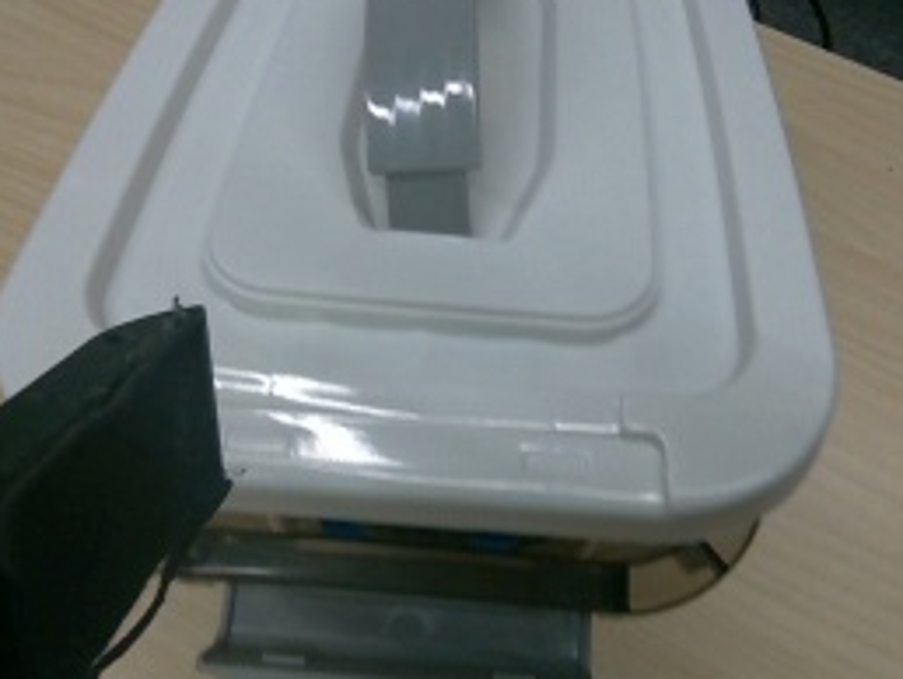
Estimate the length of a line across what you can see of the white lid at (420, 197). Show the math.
Physical size: about 19.8 cm
Edges: (63, 174), (804, 222)
Size in the image = sqrt((804 - 63)^2 + (222 - 174)^2) = 743 px
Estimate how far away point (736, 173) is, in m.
0.212
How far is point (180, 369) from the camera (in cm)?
7.8
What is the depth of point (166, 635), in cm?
26.8
